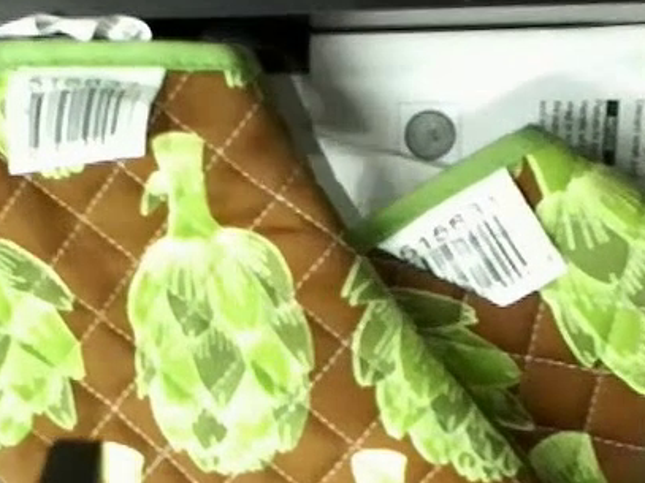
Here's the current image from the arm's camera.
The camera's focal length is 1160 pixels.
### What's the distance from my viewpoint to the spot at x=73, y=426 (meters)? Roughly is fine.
0.37 m

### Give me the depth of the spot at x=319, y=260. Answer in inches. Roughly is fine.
14 in

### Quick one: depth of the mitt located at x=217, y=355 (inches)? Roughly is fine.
14 in

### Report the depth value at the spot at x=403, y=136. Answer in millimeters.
366 mm

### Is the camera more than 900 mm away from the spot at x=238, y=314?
No

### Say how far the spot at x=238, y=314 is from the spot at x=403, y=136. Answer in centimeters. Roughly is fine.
7 cm

